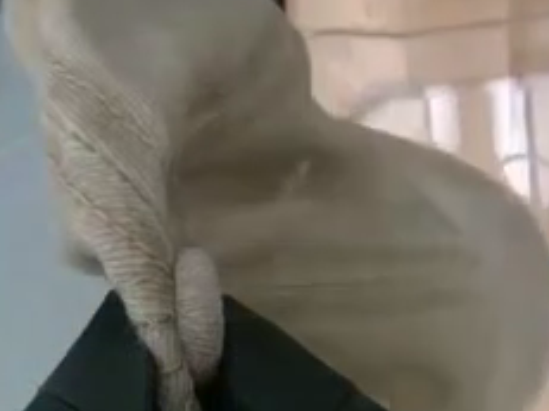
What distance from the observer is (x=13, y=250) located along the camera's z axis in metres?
1.485

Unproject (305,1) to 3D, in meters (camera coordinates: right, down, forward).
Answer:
(0.015, -0.113, 0.438)

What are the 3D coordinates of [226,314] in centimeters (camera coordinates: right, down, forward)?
(-0.6, 1.4, 9.7)

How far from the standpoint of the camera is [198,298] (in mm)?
92

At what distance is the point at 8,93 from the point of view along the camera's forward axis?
4.914 ft

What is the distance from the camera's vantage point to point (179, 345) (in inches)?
3.45

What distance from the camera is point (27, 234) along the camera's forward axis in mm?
1476

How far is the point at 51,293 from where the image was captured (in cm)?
145.4

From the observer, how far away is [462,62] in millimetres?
412

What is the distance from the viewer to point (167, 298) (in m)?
0.090

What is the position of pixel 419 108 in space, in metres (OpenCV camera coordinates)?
(0.071, -0.050, 0.418)

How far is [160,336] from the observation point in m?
0.087
